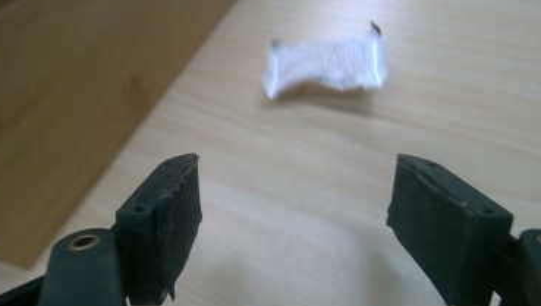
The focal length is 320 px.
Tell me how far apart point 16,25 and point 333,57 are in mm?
124

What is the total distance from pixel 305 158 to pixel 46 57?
4.11 inches

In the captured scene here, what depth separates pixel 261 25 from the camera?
0.199 m

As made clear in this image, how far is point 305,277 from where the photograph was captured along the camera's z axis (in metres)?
0.116

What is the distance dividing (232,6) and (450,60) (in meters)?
0.138

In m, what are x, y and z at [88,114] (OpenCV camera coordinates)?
(-0.073, -0.015, 0.127)

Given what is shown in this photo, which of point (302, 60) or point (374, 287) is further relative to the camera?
point (302, 60)

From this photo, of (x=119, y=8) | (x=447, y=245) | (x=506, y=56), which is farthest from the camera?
(x=506, y=56)

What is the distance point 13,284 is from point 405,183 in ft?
0.473

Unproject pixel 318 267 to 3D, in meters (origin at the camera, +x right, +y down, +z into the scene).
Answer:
(0.018, 0.042, 0.118)

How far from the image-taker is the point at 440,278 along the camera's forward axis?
2.88 inches

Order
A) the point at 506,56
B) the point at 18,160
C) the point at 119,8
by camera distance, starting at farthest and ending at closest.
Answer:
the point at 506,56, the point at 119,8, the point at 18,160

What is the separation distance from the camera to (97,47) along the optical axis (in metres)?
0.122

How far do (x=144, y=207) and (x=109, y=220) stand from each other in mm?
79

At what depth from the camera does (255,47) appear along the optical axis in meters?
0.187

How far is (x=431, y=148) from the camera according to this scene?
0.469ft

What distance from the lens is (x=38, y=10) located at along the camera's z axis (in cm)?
9.8

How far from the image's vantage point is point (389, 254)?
4.68 inches

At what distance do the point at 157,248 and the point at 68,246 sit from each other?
17 mm

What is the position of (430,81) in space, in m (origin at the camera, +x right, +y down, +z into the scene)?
(0.082, -0.037, 0.165)

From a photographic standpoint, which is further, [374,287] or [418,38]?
[418,38]

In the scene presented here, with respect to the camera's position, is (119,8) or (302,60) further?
(302,60)

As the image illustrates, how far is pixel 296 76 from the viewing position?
6.00 inches
